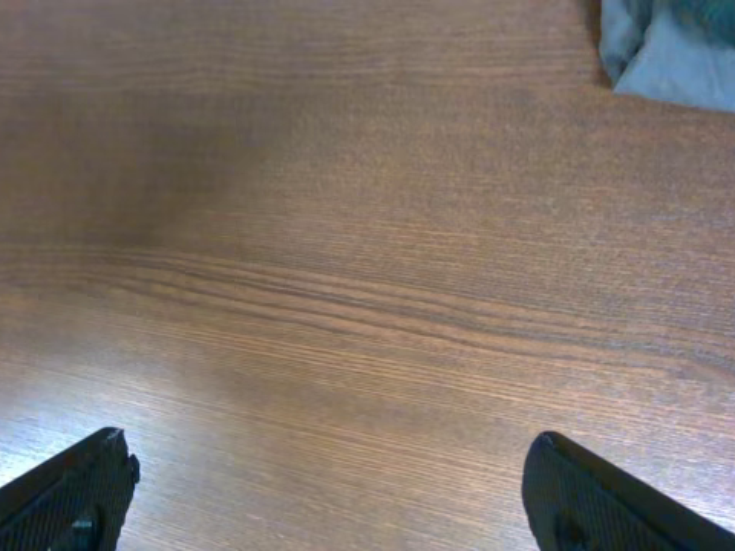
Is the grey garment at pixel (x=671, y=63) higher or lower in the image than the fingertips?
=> higher
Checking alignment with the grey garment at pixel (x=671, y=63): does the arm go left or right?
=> right
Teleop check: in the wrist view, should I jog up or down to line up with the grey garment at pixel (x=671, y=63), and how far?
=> up by 6.4 cm
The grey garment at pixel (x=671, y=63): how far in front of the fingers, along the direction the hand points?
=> approx. 22.0 cm
